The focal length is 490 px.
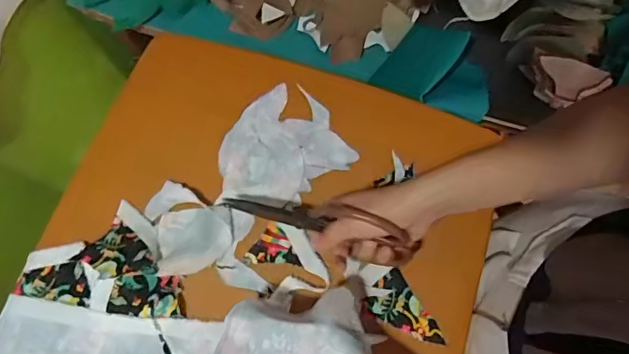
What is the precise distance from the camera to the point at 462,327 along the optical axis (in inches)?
25.47

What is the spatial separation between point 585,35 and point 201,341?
62.3cm

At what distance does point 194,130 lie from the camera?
68.3 cm

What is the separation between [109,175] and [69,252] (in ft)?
0.640

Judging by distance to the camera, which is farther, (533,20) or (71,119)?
(71,119)

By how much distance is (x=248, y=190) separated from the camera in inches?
22.56

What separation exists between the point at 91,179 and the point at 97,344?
322 millimetres

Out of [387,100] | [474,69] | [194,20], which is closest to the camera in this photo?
[387,100]

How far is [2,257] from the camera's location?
2.894 ft

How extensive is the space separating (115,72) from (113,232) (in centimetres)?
53.5

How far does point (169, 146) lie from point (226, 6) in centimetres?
22.9

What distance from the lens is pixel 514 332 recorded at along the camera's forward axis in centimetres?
39.7

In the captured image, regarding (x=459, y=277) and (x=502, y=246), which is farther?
(x=459, y=277)

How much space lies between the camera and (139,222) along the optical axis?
571 millimetres

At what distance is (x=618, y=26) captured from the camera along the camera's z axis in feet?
2.196

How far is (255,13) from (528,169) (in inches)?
19.00

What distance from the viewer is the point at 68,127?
36.42 inches

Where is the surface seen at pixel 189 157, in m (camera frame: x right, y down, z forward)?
(-0.173, -0.027, 0.687)

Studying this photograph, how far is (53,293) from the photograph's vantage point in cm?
55.3

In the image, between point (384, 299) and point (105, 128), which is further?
point (105, 128)

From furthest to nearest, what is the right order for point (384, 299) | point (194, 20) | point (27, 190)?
point (27, 190)
point (194, 20)
point (384, 299)

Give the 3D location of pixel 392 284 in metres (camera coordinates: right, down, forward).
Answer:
(0.086, 0.117, 0.535)

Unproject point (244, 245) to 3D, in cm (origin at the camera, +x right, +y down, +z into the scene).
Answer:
(-7.9, 7.8, 55.9)
